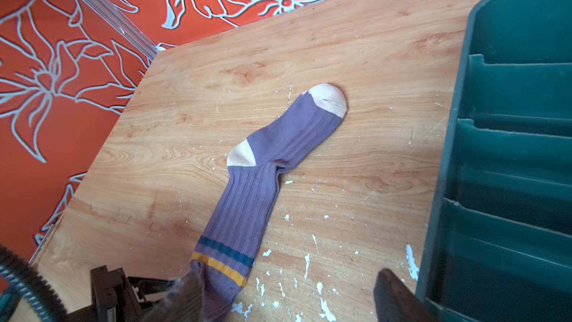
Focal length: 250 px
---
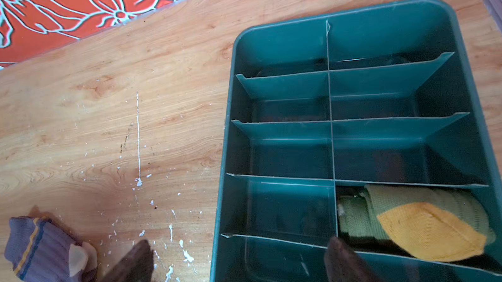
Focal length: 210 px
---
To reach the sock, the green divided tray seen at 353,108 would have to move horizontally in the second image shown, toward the left.
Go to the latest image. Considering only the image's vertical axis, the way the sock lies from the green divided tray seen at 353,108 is down.
